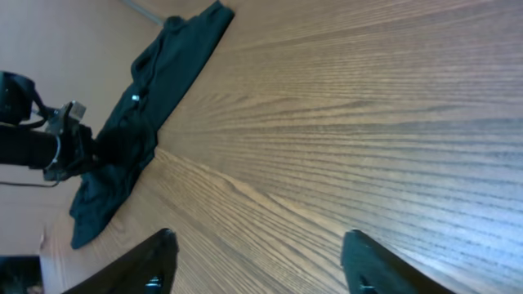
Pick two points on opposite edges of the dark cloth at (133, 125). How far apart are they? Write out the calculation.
Physical size ≈ 58.2 cm
Edge pixels: (73, 232), (196, 16)
Size in the image = √((196 - 73)² + (232 - 16)²) = 249 px
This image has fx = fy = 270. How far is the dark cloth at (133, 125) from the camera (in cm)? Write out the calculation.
Distance from the camera = focal length × physical size / size in the image = 270 × 58.2 / 249 = 63.1 cm
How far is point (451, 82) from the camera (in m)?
0.215
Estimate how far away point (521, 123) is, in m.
0.177
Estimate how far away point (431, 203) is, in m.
0.193
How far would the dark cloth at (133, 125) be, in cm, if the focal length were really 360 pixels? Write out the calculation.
Distance from the camera = focal length × physical size / size in the image = 360 × 58.2 / 249 = 84.1 cm
